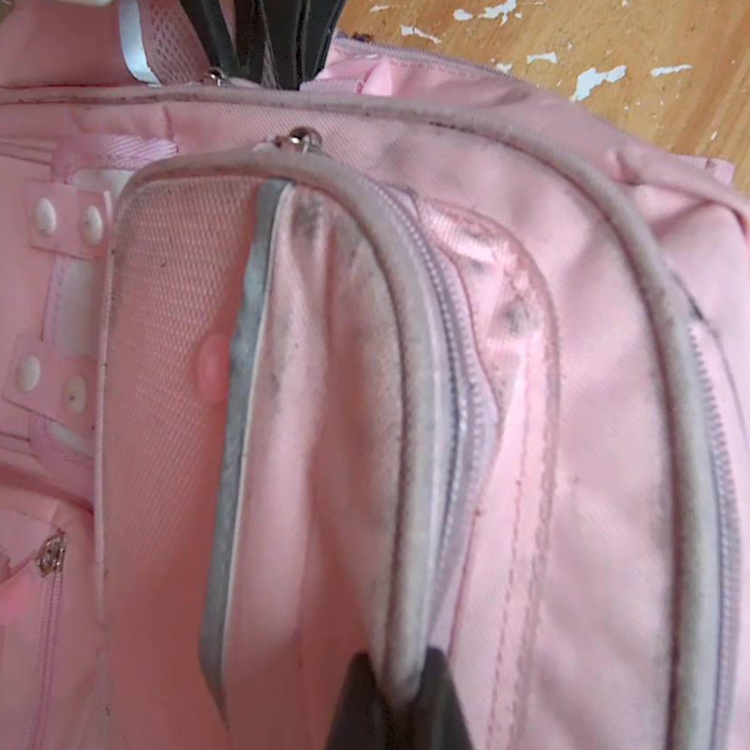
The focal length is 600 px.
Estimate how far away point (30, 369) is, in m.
0.245
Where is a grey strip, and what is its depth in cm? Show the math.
Location: (248, 335)
Edge pixels: (208, 686), (269, 181)
Span in pixels = sqrt((269 - 208)**2 + (686 - 181)**2) = 509 px
True span ~ 9.6 cm
Depth = focal length * true span / span in pixels = 600 * 9.6 / 509 = 11.3 cm
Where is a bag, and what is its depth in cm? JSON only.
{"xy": [391, 510], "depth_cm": 8.8}
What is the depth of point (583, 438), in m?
0.103
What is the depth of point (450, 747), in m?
0.072
